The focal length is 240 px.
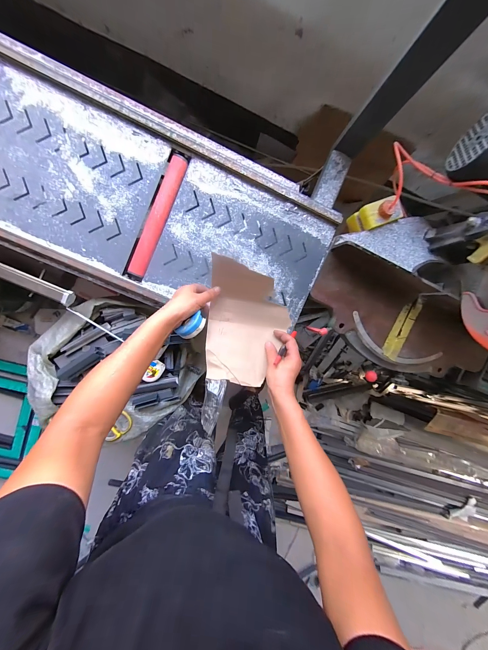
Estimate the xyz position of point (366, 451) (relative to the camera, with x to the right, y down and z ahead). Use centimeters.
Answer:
(73.4, 76.1, 142.8)

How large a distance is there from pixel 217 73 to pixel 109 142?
612 mm

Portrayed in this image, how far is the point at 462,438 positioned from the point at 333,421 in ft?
2.473

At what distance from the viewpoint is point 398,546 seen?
1.502 meters

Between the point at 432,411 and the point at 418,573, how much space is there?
116.6cm

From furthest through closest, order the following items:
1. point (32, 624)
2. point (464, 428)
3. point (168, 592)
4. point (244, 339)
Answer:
point (464, 428)
point (244, 339)
point (168, 592)
point (32, 624)

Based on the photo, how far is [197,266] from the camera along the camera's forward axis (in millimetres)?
604

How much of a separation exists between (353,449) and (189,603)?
4.989ft

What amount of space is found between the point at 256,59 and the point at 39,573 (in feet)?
4.061

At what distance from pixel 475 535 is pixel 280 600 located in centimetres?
229.6

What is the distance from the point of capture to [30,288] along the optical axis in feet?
1.885

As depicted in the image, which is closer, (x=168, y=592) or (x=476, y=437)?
(x=168, y=592)

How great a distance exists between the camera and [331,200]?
64.3 centimetres

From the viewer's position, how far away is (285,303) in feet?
2.074

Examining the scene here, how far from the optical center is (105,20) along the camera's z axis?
0.864 meters

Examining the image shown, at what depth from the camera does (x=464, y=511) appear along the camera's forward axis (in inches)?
61.62

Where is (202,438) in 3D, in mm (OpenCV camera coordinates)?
(-102, 275, 578)

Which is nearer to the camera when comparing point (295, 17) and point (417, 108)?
point (295, 17)

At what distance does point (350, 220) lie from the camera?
679 millimetres

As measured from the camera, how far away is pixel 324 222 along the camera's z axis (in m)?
0.620

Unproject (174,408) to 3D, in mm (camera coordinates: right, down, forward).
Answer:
(-204, 245, 700)

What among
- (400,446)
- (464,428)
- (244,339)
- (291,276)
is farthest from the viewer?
(400,446)

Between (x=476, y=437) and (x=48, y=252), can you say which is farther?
(x=476, y=437)
